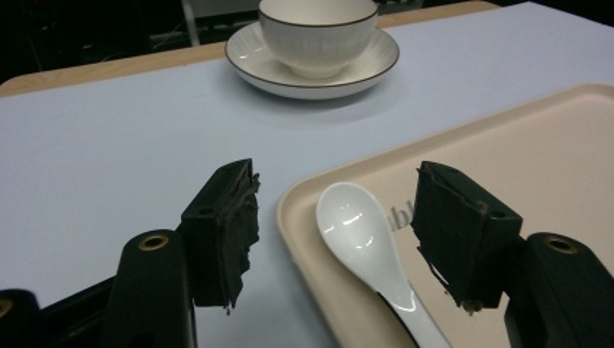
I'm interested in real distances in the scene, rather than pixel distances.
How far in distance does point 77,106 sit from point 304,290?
0.943 feet

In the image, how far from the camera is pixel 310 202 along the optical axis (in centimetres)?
21.8

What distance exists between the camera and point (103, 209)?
0.215 meters

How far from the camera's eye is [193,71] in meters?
0.355

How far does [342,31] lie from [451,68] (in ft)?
0.573

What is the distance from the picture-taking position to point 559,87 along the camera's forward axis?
34.2 cm

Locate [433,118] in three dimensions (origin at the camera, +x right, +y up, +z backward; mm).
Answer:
(120, 53, -298)

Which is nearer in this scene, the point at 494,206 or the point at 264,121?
the point at 494,206

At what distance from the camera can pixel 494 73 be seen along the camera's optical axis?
0.363 metres

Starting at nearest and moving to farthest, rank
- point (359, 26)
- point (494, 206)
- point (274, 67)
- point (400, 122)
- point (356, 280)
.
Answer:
point (494, 206), point (356, 280), point (359, 26), point (400, 122), point (274, 67)

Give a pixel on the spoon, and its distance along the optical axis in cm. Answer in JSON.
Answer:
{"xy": [359, 232], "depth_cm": 20.0}

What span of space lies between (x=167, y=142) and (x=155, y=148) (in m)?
0.011

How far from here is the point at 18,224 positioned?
0.675 ft

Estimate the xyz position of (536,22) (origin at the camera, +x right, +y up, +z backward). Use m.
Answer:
(0.353, 0.234, -0.480)

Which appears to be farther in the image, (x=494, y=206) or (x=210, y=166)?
(x=210, y=166)

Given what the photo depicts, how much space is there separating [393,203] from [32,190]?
26.0cm

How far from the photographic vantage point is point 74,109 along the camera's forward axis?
301mm

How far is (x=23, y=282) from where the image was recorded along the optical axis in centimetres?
17.8
